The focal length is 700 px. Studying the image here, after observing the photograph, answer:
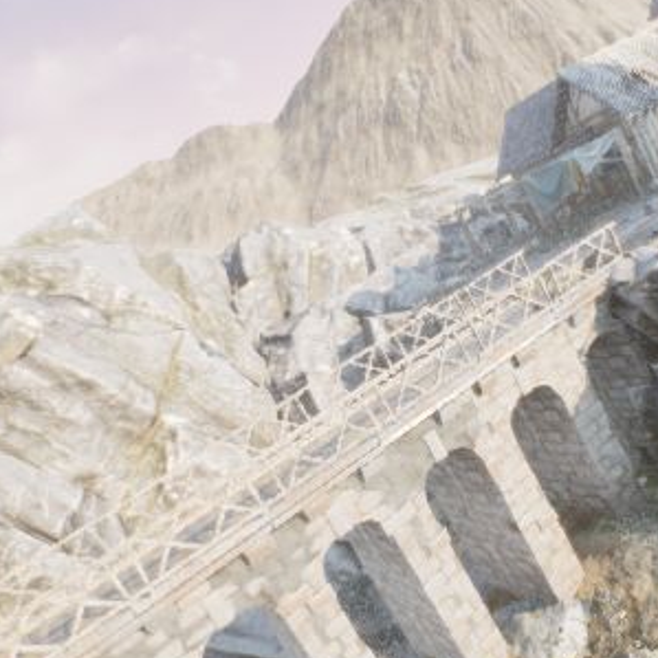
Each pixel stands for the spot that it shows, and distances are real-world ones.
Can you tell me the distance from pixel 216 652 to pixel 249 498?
277 inches

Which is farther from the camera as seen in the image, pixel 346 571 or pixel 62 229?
pixel 62 229

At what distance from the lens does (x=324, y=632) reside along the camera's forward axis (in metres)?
15.3

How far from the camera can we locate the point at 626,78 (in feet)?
99.7

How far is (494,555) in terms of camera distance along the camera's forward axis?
19.6 meters

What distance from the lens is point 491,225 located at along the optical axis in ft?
132

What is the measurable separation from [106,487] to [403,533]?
51.7ft

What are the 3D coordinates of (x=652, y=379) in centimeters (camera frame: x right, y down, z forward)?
(949, 149, 1933)

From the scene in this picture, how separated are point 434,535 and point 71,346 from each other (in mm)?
19711

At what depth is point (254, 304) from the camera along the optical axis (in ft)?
124

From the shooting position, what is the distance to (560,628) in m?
16.6

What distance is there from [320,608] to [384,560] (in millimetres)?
3084

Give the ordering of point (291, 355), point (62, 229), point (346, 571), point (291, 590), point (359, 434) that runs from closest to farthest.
point (291, 590), point (359, 434), point (346, 571), point (291, 355), point (62, 229)

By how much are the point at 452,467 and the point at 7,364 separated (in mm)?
19269

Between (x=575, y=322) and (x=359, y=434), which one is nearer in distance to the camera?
(x=359, y=434)

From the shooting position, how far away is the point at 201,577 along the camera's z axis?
46.9ft

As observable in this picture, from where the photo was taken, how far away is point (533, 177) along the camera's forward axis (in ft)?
101

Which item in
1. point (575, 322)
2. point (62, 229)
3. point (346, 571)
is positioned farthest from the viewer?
point (62, 229)

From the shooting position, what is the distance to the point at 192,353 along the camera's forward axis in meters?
33.9

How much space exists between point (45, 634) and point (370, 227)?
3140 cm

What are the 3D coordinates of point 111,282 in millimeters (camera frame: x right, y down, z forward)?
(-9868, -2018, 35198)

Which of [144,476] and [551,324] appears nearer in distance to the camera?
[551,324]

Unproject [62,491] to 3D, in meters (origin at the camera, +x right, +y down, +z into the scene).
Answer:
(-9.14, 5.85, 26.26)
